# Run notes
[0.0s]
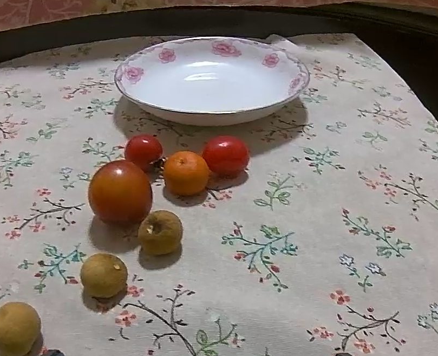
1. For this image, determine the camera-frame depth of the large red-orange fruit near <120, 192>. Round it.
It's 23 cm away.
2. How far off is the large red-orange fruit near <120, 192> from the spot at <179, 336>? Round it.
I'd say 9 cm.
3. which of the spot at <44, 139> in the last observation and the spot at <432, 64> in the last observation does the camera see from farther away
That's the spot at <432, 64> in the last observation.
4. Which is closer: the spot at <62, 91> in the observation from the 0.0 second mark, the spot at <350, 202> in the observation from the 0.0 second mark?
The spot at <350, 202> in the observation from the 0.0 second mark is in front.
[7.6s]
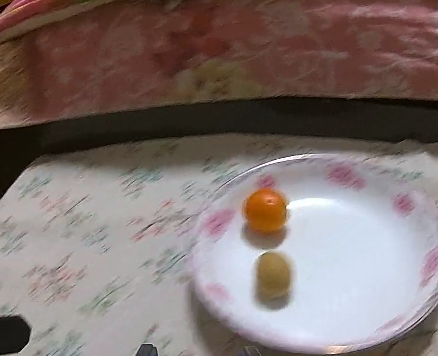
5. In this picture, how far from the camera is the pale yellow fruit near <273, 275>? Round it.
It's roughly 24 cm from the lens.
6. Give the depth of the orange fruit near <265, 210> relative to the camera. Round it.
29 cm.
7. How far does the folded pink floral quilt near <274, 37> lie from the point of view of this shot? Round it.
About 37 cm from the camera.
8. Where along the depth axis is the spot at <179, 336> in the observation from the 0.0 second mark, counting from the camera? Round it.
Depth: 19 cm.
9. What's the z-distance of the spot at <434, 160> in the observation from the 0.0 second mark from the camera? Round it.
I'd say 33 cm.
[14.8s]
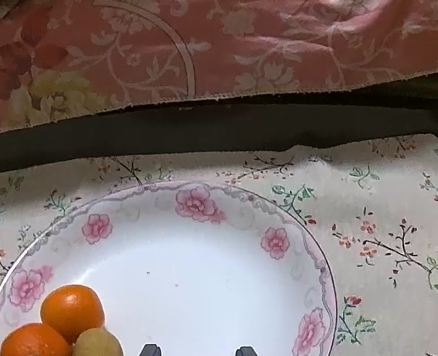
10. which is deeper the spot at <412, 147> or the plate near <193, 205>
The spot at <412, 147> is further.
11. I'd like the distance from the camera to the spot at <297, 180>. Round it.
Approximately 28 cm.
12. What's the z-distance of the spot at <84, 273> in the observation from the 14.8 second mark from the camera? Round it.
Approximately 23 cm.
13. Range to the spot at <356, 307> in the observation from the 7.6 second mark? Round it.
24 cm or so.
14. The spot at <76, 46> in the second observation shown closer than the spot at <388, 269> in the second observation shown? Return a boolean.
False
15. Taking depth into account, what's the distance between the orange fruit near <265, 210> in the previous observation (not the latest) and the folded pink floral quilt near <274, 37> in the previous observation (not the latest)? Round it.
Straight line: 18 cm.
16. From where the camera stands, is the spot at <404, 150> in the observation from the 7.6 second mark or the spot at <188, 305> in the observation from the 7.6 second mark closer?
the spot at <188, 305> in the observation from the 7.6 second mark
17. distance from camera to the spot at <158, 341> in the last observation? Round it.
19 cm or so.
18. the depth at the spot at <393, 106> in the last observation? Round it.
30 cm, roughly.
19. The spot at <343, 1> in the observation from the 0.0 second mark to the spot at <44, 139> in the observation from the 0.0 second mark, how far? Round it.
It comes to 41 cm.
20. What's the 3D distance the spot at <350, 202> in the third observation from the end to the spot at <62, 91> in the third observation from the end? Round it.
Somewhere around 31 cm.
